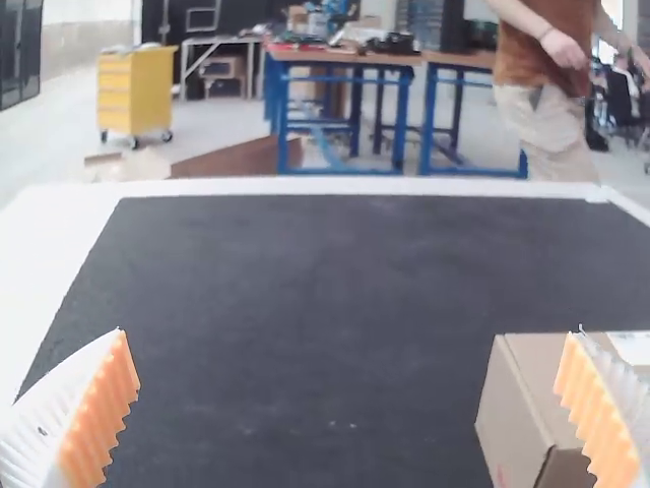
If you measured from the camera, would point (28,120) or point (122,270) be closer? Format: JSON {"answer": "point (122,270)"}
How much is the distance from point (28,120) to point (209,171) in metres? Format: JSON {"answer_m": 5.16}
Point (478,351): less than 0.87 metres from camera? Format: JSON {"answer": true}
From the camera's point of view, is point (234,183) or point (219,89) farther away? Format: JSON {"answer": "point (219,89)"}
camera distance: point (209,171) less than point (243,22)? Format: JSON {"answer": true}
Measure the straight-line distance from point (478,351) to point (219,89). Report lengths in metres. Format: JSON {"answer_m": 8.27}
